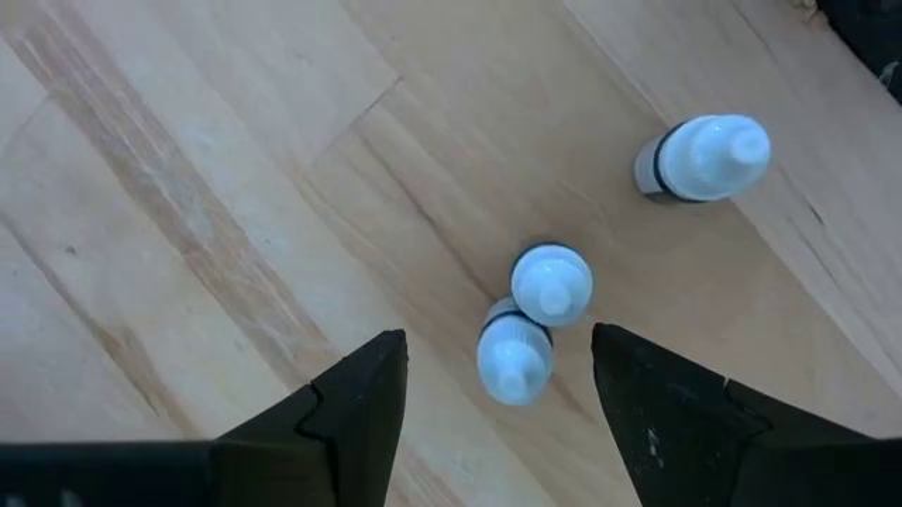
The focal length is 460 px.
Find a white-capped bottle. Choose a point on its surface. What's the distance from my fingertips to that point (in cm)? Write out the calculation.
Where the fingertips would meet: pixel (496, 338), depth ≈ 11.0 cm
White-capped bottle: pixel (699, 162), depth ≈ 8.6 cm
Forward = object depth − fingertip depth = 8.6 − 11.0 = -2.4 cm
Right of the fingertips ≈ 3.7 cm
Down from the fingertips ≈ -3.7 cm
Total distance = √(forward² + right² + down²) = √((-2.4)² + 3.7² + (-3.7)²) = 5.8 cm
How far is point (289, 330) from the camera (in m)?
0.148
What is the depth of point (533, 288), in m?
0.090
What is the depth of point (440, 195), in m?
0.135
